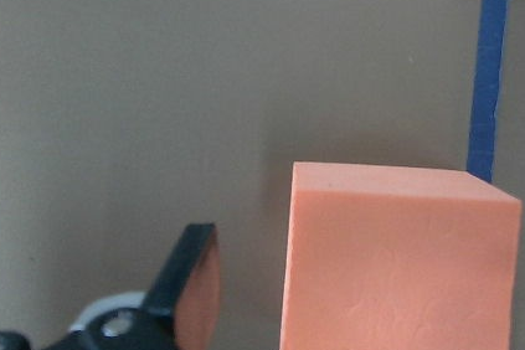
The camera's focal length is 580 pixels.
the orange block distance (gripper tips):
0.9 centimeters
